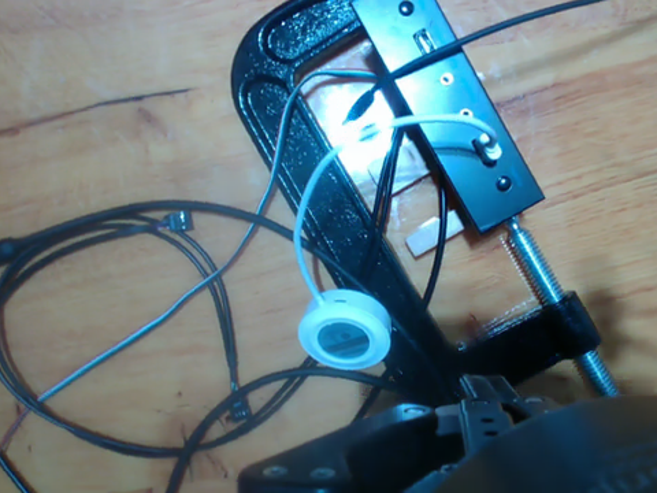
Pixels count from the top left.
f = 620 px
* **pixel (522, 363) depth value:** 16.1 in.
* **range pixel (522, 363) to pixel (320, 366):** 5.5 in.
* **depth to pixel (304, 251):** 17.1 in.
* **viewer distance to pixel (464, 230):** 16.7 in.
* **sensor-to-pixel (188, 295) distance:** 17.4 in.
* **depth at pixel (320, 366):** 17.4 in.
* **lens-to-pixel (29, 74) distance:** 17.7 in.
